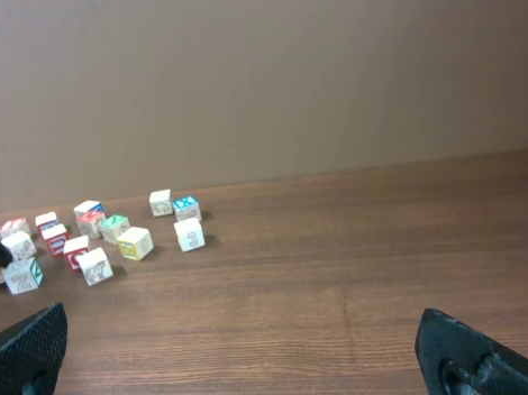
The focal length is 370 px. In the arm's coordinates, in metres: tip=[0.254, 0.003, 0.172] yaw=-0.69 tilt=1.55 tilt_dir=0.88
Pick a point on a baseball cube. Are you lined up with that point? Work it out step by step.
Baseball cube: at (136, 239)
Going straight down, the gripper lands: below the image
Gap right in the image ≈ -0.158 m
Gap up in the image ≈ 0.320 m
Image right, in the arm's axes = (cos(yaw), sin(yaw)) = (cos(-0.69), sin(-0.69)) = (0.771, -0.637)
Image up, in the arm's axes = (-sin(yaw), cos(yaw)) = (0.637, 0.771)
Move = gap right × image right + gap up × image up = -0.158 × (0.771, -0.637) + 0.320 × (0.637, 0.771) = (0.082, 0.347) m
Goal = tip + move = (0.254, 0.003) + (0.082, 0.347) = (0.336, 0.350) m
Length of the move = √(0.082² + 0.347²) = 0.357 m
Lined up (within 0.02 m)? 0.357 ≥ 0.02, so no
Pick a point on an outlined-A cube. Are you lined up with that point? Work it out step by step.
Outlined-A cube: at (76, 248)
Going straight down, the gripper lands: below the image
Gap right in the image ≈ -0.232 m
Gap up in the image ≈ 0.311 m
Image right, in the arm's axes = (cos(yaw), sin(yaw)) = (cos(-0.69), sin(-0.69)) = (0.771, -0.637)
Image up, in the arm's axes = (-sin(yaw), cos(yaw)) = (0.637, 0.771)
Move = gap right × image right + gap up × image up = -0.232 × (0.771, -0.637) + 0.311 × (0.637, 0.771) = (0.019, 0.388) m
Goal = tip + move = (0.254, 0.003) + (0.019, 0.388) = (0.273, 0.391) m
Length of the move = √(0.019² + 0.388²) = 0.388 m
Lined up (within 0.02 m)? 0.388 ≥ 0.02, so no
